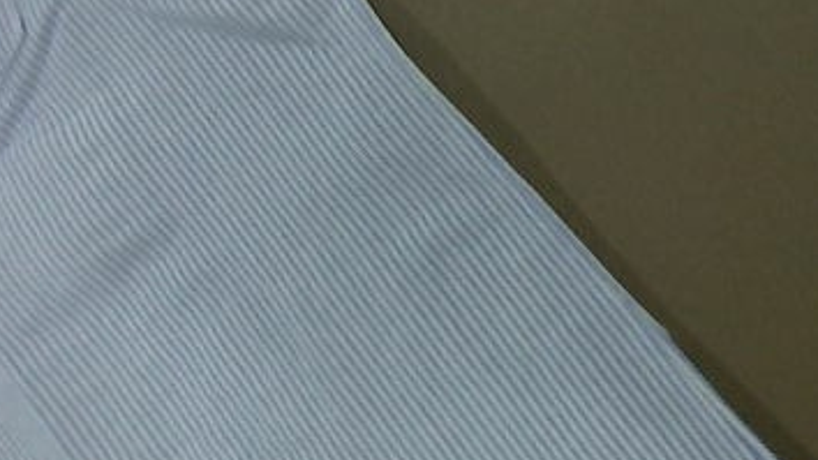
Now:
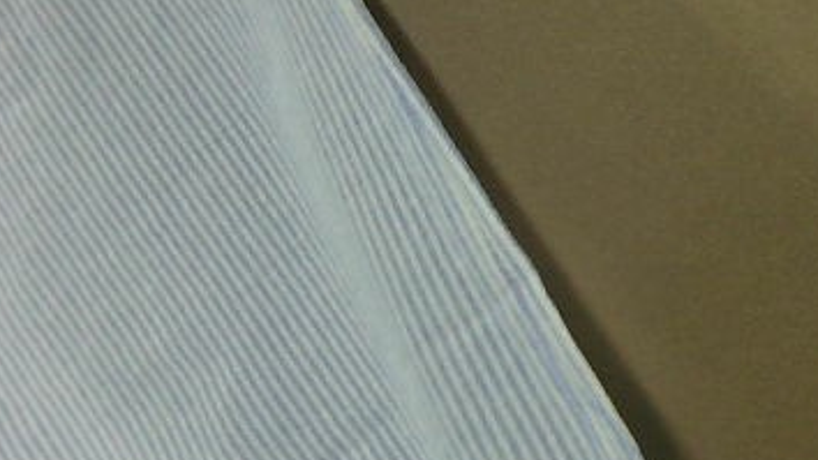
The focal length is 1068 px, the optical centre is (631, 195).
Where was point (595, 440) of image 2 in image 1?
out of view
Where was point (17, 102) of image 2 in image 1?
[304, 451]
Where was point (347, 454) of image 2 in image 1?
out of view
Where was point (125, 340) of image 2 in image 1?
out of view
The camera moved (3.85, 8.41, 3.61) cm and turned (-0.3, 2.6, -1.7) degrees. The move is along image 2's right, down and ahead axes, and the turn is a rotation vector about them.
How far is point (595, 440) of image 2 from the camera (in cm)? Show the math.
In image 1: out of view, so can't triangulate
Depth ≈ 19.6 cm
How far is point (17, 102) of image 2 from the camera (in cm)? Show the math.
In image 1: (304, 451)
Lens distortion: small
Corrected for the turn = (304, 451) rotated by (0.3, -2.6, 1.7) degrees = (243, 438)
Parallax in y = 438 − 102 = 336 px
Pixels from centre = 438 − 195 = 243 px
Depth = (focal length × move down − pixels from centre × move ahead) ÷ parallax = (1068 × 8.41 − 243 × 3.61) ÷ 336 = (8981.88 − 877.23) ÷ 336 = 8104.65 ÷ 336 = 24.1 cm
